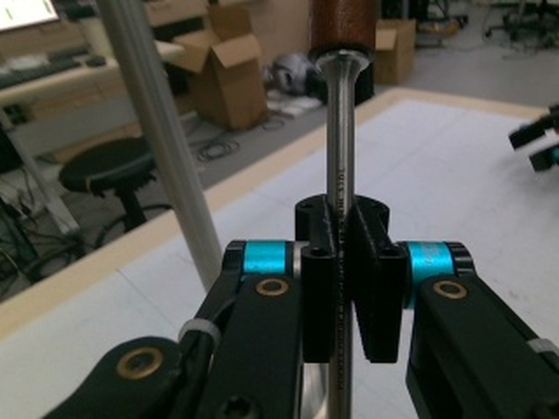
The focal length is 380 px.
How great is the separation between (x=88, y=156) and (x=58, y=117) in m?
0.692

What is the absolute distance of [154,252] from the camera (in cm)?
45.4

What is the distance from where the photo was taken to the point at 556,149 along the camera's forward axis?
0.396m

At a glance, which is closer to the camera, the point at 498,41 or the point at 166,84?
the point at 166,84

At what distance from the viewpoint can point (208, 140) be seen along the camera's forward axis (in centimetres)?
233.9

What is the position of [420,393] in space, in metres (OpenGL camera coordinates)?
(0.027, -0.036, -0.071)

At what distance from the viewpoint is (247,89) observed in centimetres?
228.4

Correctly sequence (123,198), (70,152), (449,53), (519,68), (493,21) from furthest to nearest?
(493,21) → (449,53) → (519,68) → (70,152) → (123,198)

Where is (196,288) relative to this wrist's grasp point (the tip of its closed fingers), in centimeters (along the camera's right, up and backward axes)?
(-10.1, -7.4, -28.1)

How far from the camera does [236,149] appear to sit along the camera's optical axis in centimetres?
217.0

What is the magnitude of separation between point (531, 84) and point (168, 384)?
10.150 ft

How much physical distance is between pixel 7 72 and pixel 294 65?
1643mm

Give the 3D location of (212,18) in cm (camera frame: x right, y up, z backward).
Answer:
(-42.0, 120.4, -240.8)

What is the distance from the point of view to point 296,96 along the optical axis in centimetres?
268.2

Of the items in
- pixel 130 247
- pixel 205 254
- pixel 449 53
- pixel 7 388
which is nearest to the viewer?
pixel 205 254

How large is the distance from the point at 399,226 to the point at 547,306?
0.534ft

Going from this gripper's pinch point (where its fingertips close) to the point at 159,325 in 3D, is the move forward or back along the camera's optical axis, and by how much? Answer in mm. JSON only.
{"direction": "forward", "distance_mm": 247}

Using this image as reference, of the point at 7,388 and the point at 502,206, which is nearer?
the point at 7,388

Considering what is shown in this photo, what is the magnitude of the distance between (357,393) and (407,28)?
3026 mm

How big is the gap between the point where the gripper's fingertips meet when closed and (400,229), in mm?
333

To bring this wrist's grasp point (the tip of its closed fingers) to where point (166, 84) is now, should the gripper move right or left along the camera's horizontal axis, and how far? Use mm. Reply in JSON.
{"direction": "left", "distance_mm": 67}

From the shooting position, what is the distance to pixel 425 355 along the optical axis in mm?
69

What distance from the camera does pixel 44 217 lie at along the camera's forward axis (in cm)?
186.8

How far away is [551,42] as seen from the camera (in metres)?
3.155

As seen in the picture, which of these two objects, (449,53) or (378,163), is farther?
(449,53)

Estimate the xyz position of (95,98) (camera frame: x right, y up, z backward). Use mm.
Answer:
(-882, 532, -1869)

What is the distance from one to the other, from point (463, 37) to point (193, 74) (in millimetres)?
2857
